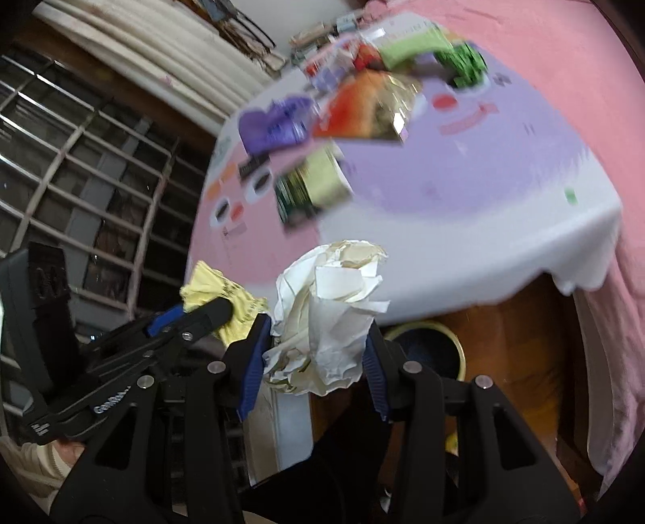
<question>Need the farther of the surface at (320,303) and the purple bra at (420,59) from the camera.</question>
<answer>No purple bra in this image.</answer>
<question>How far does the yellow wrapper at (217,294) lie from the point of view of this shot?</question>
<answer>17.3 cm.</answer>
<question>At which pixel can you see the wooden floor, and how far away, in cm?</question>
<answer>(503,343), 58.4 cm</answer>
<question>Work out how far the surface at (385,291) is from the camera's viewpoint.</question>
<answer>20.9 cm.</answer>
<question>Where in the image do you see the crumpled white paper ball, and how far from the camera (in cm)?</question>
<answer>(326,318), 10.2 cm</answer>
